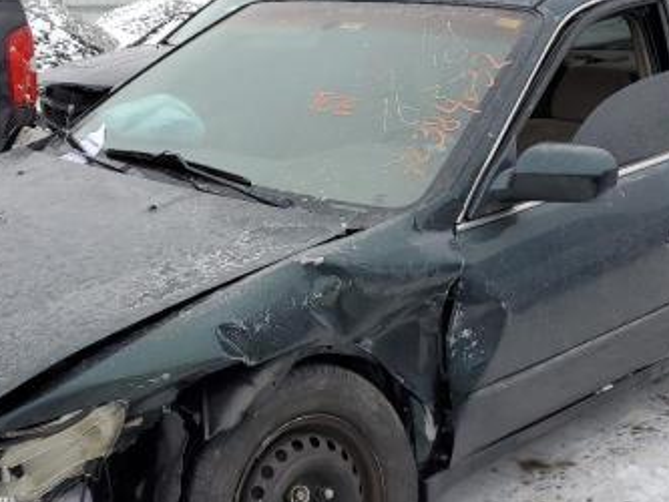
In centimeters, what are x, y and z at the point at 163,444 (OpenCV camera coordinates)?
(-38, 43, 223)

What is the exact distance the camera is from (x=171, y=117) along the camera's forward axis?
11.2 feet

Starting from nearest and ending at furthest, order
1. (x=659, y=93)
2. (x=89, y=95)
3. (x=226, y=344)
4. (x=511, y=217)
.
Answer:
(x=226, y=344) → (x=511, y=217) → (x=659, y=93) → (x=89, y=95)

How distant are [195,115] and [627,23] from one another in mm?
1467

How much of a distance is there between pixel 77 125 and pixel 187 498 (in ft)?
6.06

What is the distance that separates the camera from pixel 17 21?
224 inches

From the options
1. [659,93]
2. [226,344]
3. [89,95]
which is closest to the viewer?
[226,344]

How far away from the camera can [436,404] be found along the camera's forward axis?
279cm

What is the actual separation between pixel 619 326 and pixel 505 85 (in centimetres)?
89

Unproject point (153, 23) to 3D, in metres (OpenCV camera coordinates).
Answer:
(-2.45, -3.08, 13.95)

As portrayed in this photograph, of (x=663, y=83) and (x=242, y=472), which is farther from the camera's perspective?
(x=663, y=83)

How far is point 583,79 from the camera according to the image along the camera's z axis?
3.51m

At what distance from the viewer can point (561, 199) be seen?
9.16 feet

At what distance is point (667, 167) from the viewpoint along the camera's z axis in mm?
3479

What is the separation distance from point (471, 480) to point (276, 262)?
1.43 meters

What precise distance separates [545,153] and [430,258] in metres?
0.43

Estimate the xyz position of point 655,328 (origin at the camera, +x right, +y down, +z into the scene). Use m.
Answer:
(1.08, 0.26, 3.50)

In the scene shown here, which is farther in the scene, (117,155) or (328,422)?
(117,155)

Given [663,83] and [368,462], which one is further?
[663,83]

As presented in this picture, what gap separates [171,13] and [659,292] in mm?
11936

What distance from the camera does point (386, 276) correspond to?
2.60 meters

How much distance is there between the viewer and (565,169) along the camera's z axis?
2.76 m

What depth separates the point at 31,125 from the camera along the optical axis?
19.3 ft
